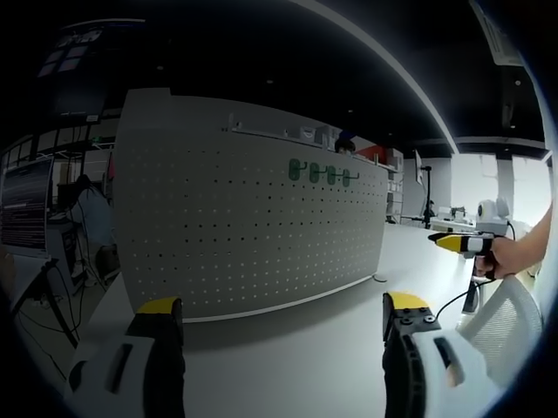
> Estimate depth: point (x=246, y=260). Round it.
35 centimeters
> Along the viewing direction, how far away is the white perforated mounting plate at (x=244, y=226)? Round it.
34 centimeters
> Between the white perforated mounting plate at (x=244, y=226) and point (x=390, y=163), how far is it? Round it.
492 centimeters
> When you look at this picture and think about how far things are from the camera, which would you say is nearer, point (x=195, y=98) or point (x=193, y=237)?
point (x=193, y=237)
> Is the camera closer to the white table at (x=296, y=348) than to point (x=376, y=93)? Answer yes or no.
yes
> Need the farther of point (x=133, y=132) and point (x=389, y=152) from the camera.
point (x=389, y=152)
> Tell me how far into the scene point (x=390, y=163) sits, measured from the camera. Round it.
409 centimeters
